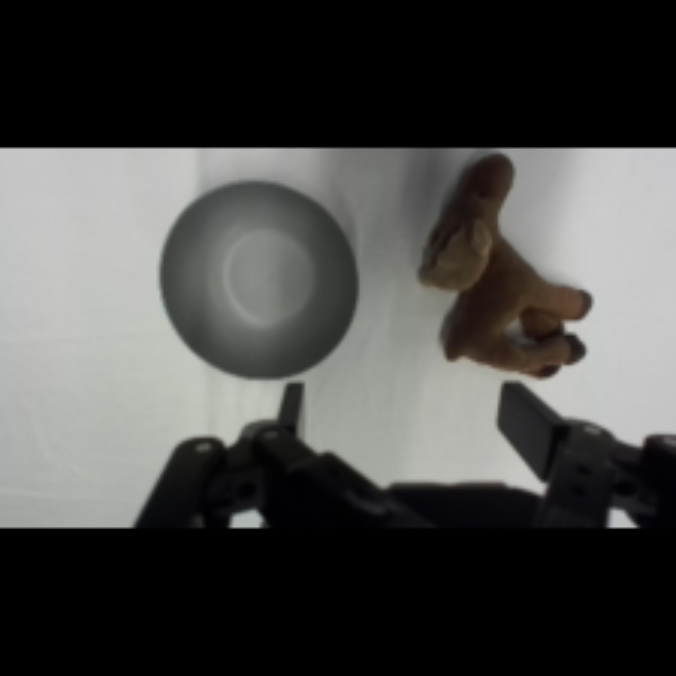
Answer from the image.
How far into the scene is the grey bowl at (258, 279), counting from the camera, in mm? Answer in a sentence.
The depth of the grey bowl at (258, 279) is 376 millimetres.
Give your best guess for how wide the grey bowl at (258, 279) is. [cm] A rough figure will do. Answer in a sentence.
The grey bowl at (258, 279) has a width of 17 centimetres.
